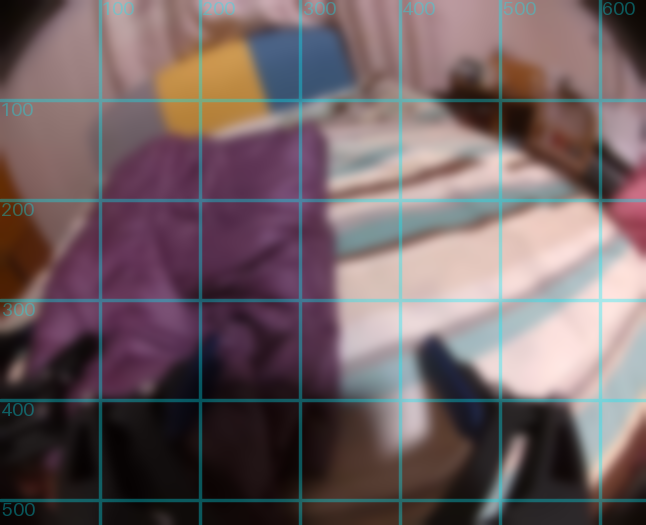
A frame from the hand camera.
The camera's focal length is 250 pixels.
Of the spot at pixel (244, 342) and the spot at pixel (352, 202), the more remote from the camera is the spot at pixel (352, 202).
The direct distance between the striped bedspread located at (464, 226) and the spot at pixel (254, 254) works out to one hundred fifty-nine millimetres.
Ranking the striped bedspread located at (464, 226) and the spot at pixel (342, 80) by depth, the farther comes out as the spot at pixel (342, 80).
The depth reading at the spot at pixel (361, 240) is one hundred eighty-three millimetres.
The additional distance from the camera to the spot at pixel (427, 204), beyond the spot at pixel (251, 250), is seventy-eight millimetres.
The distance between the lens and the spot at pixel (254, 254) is one hundred twenty-two millimetres.
